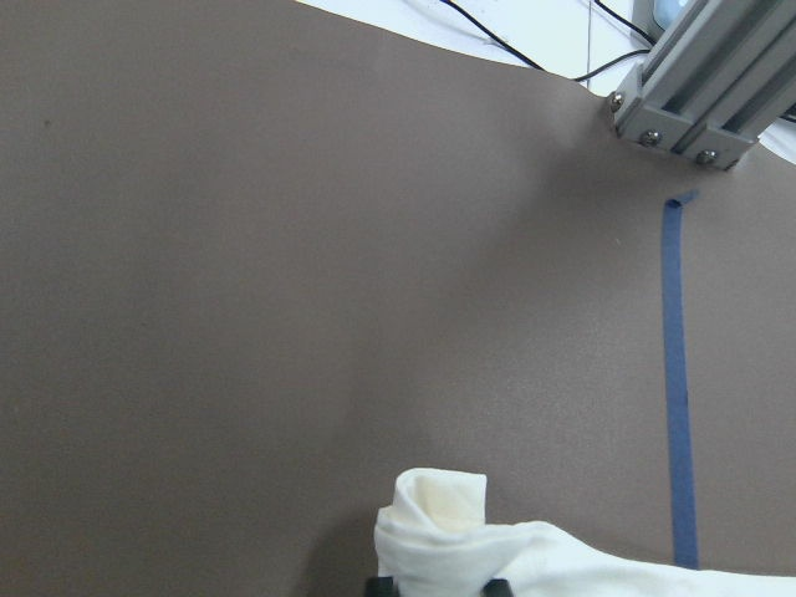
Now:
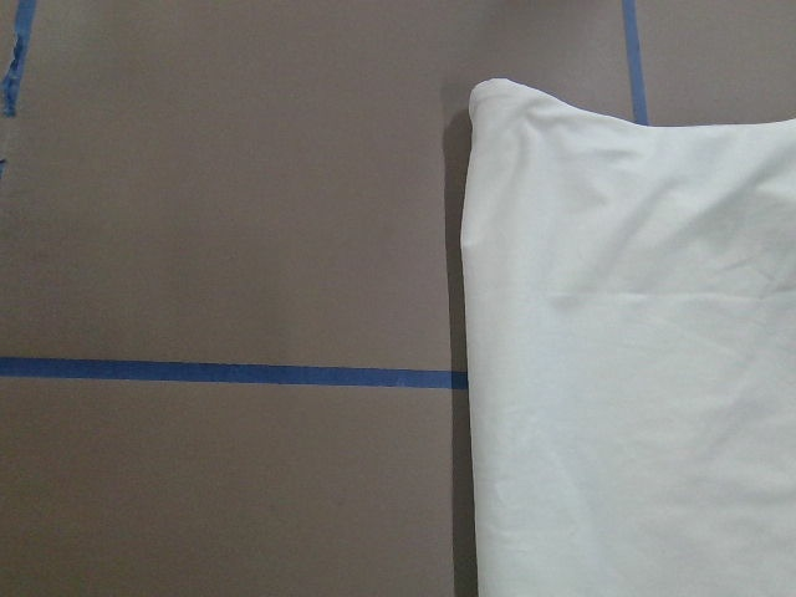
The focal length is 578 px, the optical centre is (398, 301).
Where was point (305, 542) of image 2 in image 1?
out of view
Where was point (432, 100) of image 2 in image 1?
[297, 459]
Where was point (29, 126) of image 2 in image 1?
out of view
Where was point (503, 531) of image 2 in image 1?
out of view
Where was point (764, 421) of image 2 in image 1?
out of view
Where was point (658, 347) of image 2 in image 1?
out of view
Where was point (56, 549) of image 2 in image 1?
out of view
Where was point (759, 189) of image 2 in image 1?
out of view
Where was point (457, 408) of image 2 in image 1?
out of view
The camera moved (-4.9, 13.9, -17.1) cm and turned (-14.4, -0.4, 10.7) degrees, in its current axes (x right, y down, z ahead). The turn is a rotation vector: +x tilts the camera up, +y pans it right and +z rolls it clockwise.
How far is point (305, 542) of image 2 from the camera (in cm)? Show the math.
In image 1: out of view, so can't triangulate
Estimated depth ≈ 29.8 cm
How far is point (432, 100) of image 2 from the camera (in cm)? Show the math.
In image 1: (297, 459)
Lens distortion: small
Corrected for the turn = (297, 459) rotated by (14.4, 0.4, -10.7) degrees = (322, 325)
Disparity in y = 325 − 100 = 225 px
Pixels from centre = 325 − 301 = 24 px
Depth = (focal length × move down − pixels from centre × move ahead) ÷ disparity = (578 × 13.9 − 24 × (-17.1)) ÷ 225 = (8034.2 − (-410.4)) ÷ 225 = 8444.6 ÷ 225 = 37.5 cm
